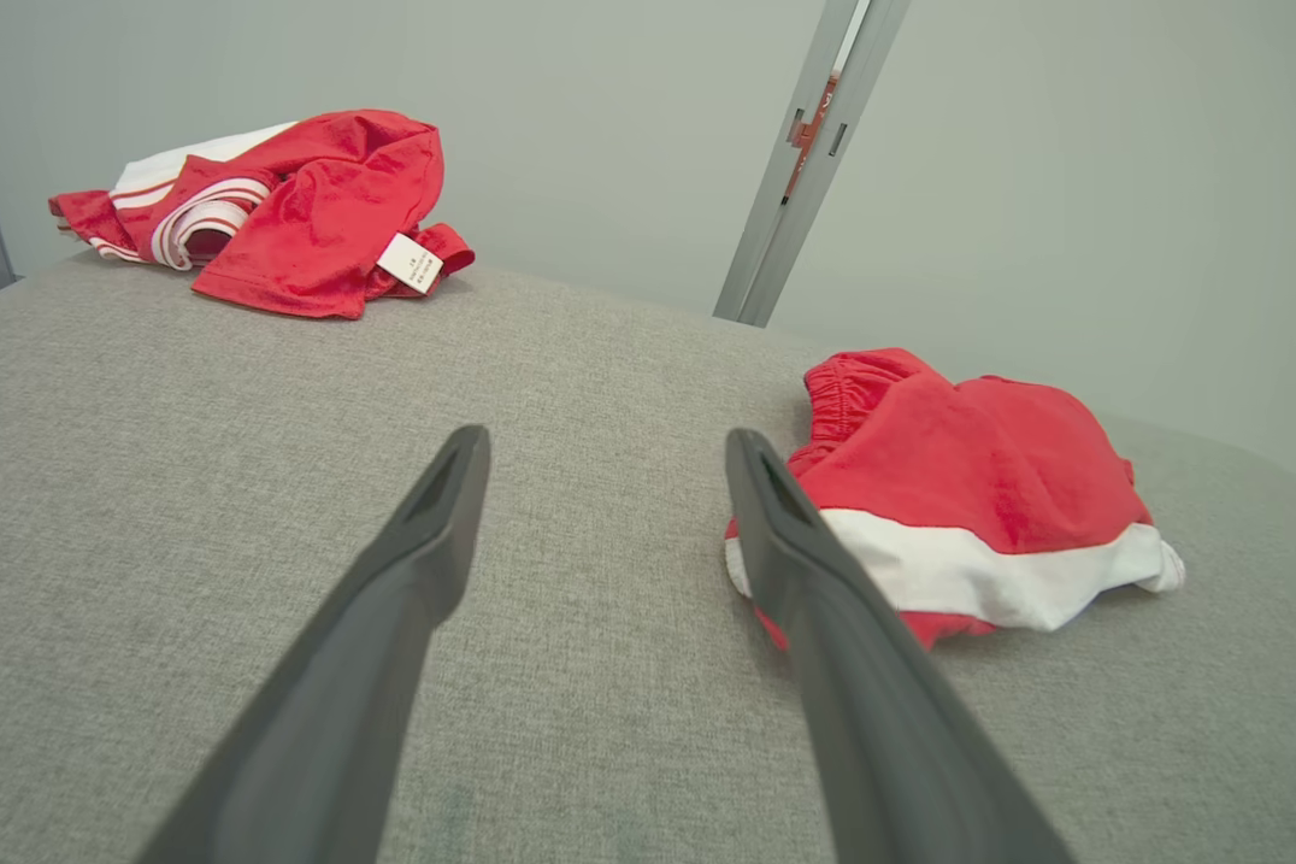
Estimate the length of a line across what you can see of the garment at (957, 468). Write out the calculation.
Real size ≈ 15.9 cm
Endpoints: (868, 352), (1072, 616)
Size in the image = √((1072 − 868)² + (616 − 352)²) = 334 px
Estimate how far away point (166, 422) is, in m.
0.238
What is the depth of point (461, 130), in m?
0.662
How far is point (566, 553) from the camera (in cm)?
22.5
